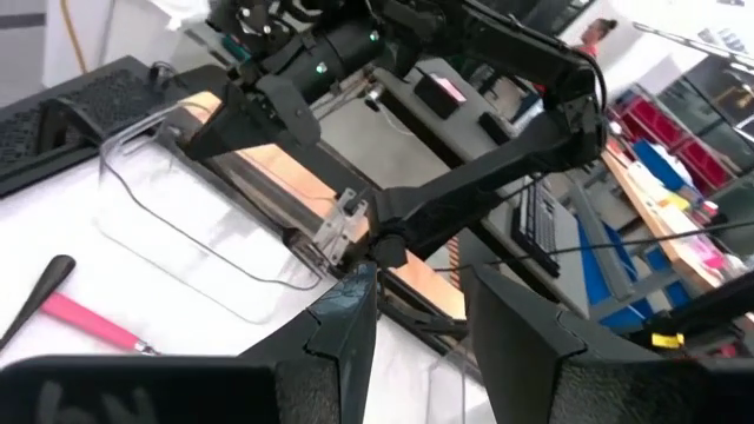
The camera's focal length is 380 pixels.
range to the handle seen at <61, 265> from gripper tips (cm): 41
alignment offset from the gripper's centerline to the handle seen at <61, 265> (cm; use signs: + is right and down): (-32, 11)
